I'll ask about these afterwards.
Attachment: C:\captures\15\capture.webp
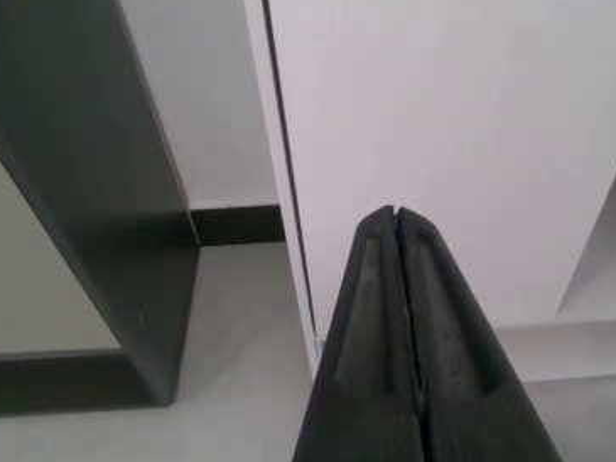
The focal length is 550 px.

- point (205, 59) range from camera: 45 cm.
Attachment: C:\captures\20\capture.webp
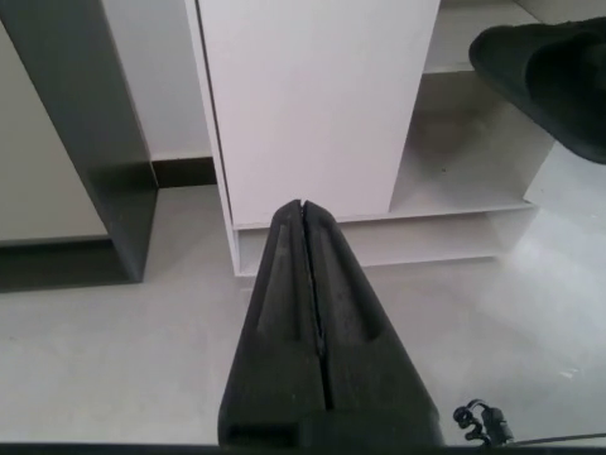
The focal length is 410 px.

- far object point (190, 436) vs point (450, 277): Point (450, 277).
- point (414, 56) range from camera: 34 cm.
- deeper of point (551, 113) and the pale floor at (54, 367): The pale floor at (54, 367).
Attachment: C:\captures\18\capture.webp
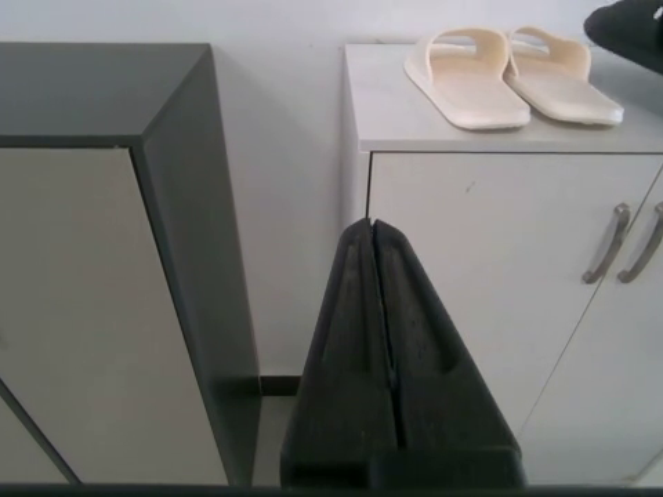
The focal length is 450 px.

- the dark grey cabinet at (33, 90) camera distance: 30 cm.
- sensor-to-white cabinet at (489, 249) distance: 30 cm.
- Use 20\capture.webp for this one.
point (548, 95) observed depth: 27 cm.
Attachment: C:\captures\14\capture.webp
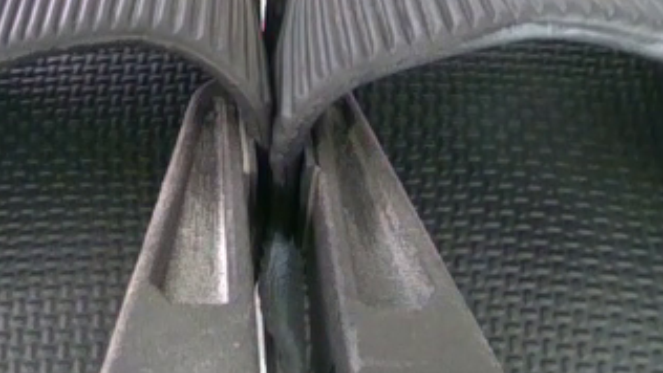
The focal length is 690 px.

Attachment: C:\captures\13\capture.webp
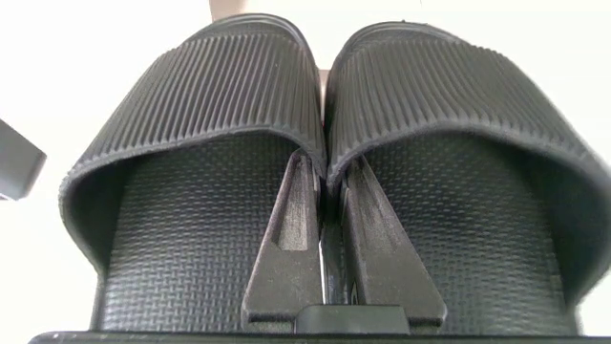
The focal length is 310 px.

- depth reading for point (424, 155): 12 cm.
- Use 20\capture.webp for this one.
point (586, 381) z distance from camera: 47 cm.
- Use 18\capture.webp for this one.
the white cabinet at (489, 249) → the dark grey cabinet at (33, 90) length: 32 cm.
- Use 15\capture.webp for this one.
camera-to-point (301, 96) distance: 25 cm.
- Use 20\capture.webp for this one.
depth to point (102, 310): 50 cm.
